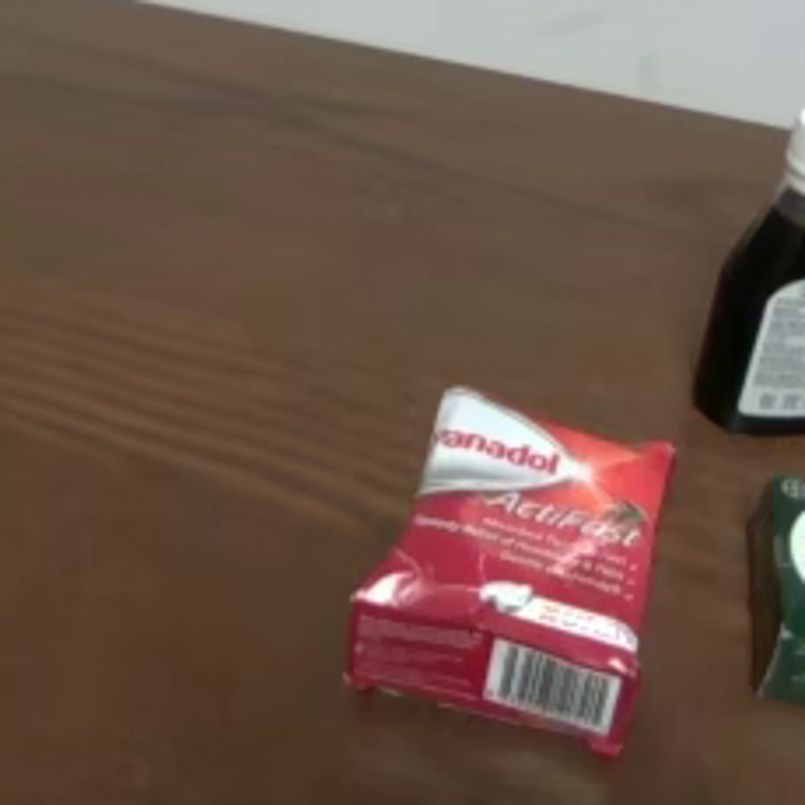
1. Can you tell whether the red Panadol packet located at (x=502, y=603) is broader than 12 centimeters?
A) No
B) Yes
A) No
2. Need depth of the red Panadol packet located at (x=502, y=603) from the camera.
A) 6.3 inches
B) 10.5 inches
B) 10.5 inches
